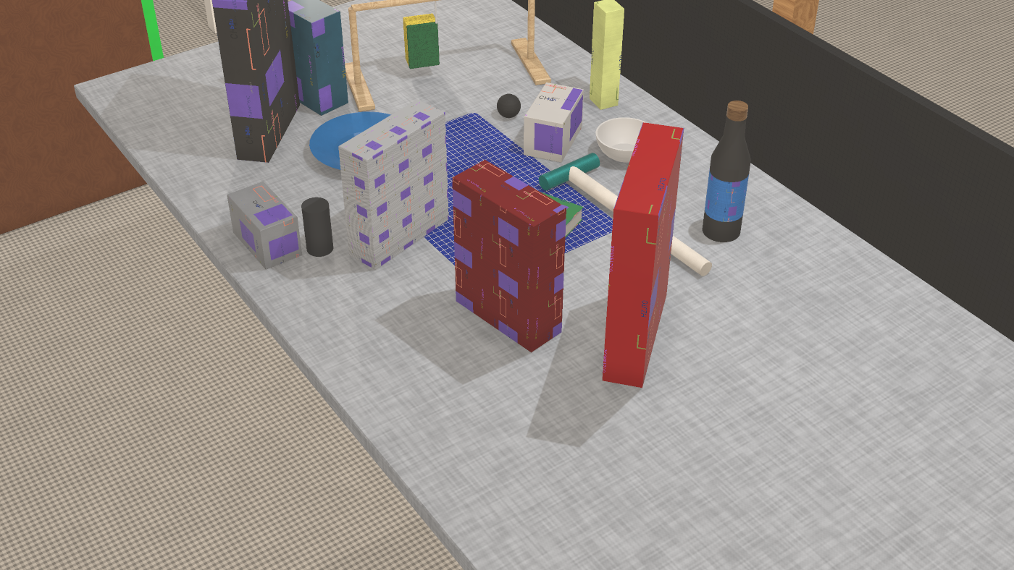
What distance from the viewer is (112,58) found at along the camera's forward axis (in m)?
3.323

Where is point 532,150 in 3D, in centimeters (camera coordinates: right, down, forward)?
(4.4, -22.9, 220.8)

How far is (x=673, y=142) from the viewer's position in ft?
5.636

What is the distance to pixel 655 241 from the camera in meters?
1.620

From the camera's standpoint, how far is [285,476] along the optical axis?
2.765 meters

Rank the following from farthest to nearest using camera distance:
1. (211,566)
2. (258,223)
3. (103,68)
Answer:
(103,68), (211,566), (258,223)

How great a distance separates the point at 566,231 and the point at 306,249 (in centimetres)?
40.7

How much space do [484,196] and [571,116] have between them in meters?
0.499

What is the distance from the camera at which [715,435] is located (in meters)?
1.714

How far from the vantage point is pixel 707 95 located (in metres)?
2.336

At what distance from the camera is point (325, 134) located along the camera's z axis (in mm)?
2245

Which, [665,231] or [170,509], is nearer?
[665,231]

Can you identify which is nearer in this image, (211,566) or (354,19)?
(354,19)

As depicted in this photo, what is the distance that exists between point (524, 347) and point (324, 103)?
711mm

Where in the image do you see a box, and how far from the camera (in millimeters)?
(552, 122), 2159 millimeters

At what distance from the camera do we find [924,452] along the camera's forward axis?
1.692m

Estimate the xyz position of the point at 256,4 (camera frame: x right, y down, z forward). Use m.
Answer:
(-0.397, -0.445, 2.058)

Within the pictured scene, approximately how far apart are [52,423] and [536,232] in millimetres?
1622
